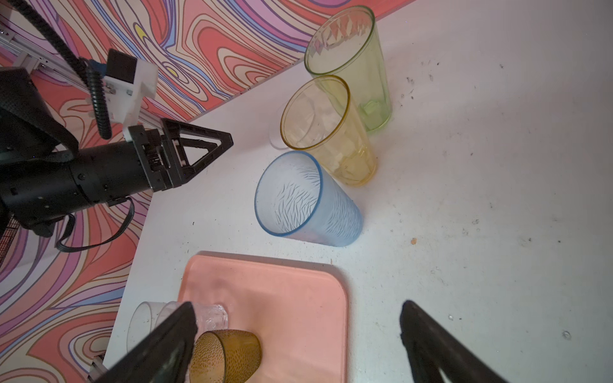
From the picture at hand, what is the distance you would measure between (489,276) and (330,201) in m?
0.173

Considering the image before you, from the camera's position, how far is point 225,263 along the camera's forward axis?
427mm

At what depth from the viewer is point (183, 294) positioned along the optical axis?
47.1cm

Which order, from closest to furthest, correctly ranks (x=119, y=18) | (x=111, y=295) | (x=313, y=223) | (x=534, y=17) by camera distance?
(x=313, y=223) → (x=534, y=17) → (x=119, y=18) → (x=111, y=295)

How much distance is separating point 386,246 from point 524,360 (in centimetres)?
13.9

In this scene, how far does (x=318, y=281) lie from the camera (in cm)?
30.6

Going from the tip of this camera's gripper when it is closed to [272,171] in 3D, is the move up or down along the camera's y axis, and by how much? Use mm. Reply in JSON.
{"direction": "up", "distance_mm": 70}

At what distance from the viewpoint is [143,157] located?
220 mm

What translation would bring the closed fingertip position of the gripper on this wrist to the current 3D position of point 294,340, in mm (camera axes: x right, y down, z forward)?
(1, 145, 206)

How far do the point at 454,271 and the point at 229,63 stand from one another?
2.053ft

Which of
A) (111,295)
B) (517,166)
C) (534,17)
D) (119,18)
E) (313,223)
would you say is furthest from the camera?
(111,295)

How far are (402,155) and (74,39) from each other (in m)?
0.833

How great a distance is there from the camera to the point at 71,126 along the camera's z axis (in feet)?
2.103

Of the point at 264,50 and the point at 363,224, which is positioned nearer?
the point at 363,224

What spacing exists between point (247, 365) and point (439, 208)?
31.0 cm

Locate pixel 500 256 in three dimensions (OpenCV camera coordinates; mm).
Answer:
(203, 60, 211)

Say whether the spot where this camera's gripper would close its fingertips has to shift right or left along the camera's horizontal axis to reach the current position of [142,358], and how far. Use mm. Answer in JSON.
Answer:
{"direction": "left", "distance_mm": 45}

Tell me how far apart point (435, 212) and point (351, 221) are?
0.098 meters

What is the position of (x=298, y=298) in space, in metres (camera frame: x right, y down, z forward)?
(0.006, 0.148, 0.316)

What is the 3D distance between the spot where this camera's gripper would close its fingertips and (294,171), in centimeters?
16.7

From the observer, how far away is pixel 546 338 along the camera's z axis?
0.180 meters

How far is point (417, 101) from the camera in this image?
1.008 feet

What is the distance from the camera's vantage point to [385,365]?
0.236 meters

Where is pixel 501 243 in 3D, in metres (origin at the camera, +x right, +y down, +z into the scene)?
(0.207, 0.049, 0.213)

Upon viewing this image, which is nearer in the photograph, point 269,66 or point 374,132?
point 374,132

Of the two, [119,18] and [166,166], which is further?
[119,18]

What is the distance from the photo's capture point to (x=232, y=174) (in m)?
0.511
